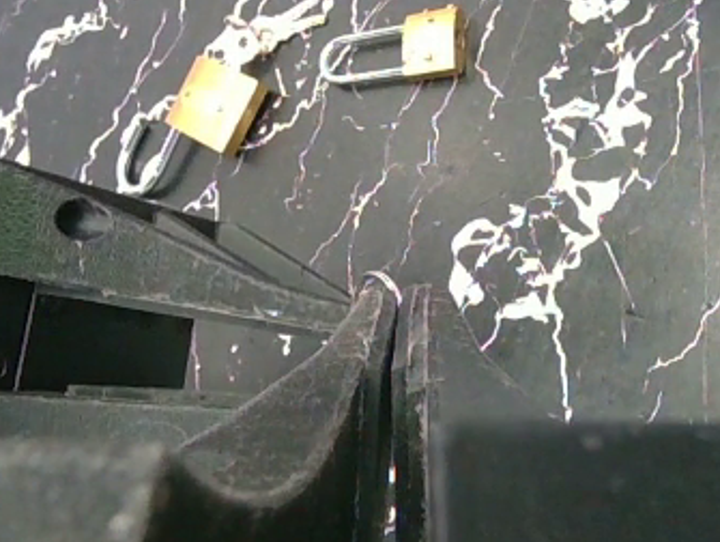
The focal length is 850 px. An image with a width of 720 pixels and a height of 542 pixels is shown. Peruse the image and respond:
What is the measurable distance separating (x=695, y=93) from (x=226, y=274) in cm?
21.7

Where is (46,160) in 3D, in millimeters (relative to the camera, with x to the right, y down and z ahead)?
(-179, -64, 500)

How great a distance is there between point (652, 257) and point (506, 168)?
7.2 centimetres

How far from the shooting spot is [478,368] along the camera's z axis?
0.10m

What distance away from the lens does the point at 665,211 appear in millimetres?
309

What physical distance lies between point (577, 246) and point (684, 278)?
43mm

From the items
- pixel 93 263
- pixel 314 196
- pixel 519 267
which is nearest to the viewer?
pixel 93 263

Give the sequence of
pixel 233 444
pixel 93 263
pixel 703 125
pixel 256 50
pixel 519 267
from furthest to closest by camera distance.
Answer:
pixel 256 50
pixel 519 267
pixel 703 125
pixel 93 263
pixel 233 444

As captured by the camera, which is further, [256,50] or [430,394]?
[256,50]

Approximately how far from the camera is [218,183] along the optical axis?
0.43 m

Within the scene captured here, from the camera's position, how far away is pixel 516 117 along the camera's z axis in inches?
13.71

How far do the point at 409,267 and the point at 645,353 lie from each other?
10.7 centimetres

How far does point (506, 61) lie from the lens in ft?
1.17

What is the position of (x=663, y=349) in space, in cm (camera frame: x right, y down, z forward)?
(11.0, 2.9, 30.1)

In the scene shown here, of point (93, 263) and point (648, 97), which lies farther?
point (648, 97)

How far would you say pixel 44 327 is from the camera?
189mm

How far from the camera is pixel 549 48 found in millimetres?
346

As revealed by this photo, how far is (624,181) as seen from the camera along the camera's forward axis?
0.32 m

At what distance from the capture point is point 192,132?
42.3 cm

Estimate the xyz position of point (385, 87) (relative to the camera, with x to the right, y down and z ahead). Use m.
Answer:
(0.012, -0.085, 0.386)

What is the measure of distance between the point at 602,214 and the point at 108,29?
318 millimetres

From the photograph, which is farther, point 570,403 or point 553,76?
point 553,76

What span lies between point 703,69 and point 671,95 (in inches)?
0.61
